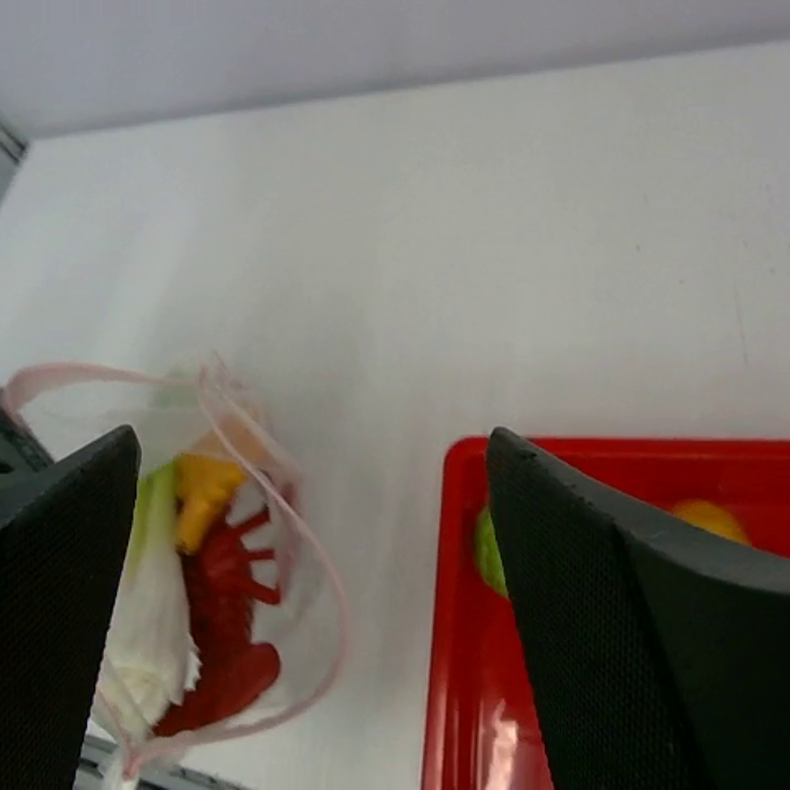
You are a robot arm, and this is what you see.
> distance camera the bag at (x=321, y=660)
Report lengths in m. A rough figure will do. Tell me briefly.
Roughly 0.49 m from the viewpoint.
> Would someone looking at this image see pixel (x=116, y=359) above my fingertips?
Yes.
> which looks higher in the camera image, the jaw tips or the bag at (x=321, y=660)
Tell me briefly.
The jaw tips are higher in the camera image.
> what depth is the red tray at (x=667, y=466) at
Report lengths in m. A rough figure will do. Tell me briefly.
It's about 0.42 m away.
